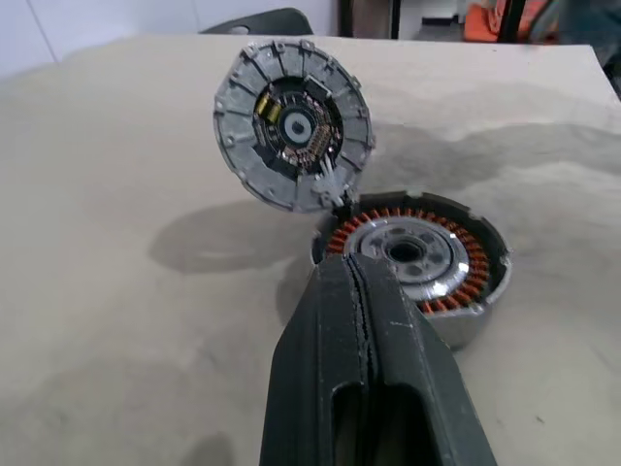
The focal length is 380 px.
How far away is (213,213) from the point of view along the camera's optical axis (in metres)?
0.263

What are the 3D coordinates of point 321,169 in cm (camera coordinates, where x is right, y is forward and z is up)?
(0.8, 20.9, 3.5)

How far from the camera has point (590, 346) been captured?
167 millimetres

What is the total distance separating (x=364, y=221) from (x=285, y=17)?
39.26 inches

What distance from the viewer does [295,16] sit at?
102.6 cm

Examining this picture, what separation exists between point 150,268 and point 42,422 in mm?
91

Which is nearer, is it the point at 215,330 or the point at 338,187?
the point at 215,330

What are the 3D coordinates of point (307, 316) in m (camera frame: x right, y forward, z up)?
(0.000, 0.072, -0.016)

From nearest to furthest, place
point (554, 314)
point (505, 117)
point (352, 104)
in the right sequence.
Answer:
point (554, 314) < point (352, 104) < point (505, 117)

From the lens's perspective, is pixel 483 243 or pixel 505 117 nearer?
pixel 483 243

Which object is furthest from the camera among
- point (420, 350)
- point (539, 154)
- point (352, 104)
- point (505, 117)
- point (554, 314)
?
point (505, 117)

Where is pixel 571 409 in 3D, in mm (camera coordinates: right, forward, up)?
(103, 146, -69)

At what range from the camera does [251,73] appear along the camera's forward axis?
0.628ft

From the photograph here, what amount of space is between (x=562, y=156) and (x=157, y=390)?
32.3 centimetres

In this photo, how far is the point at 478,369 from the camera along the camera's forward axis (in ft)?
0.532

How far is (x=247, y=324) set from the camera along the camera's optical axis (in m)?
0.188

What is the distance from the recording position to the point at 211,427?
0.150 meters

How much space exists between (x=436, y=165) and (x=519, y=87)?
0.207 metres

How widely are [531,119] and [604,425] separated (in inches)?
11.39

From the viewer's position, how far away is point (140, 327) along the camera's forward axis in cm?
19.0

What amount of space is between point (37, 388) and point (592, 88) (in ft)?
1.745

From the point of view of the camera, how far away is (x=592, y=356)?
16.3 centimetres

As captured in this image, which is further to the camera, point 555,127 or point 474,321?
point 555,127
